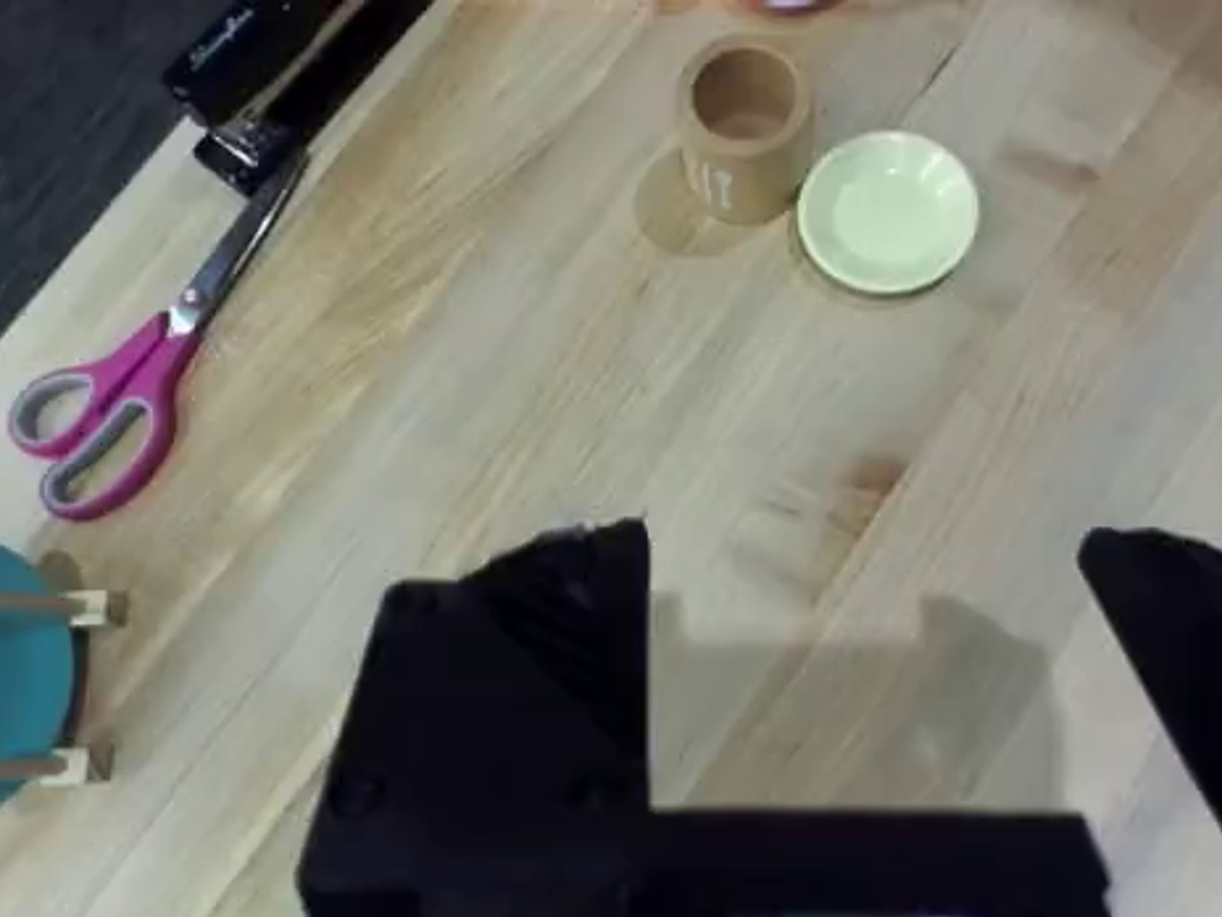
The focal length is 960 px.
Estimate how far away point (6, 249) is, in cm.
153.7
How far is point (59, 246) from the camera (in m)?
1.530
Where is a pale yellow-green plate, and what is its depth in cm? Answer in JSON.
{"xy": [888, 214], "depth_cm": 43.5}
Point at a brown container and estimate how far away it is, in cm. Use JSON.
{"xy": [743, 106], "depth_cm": 43.1}
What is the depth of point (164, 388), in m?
0.451
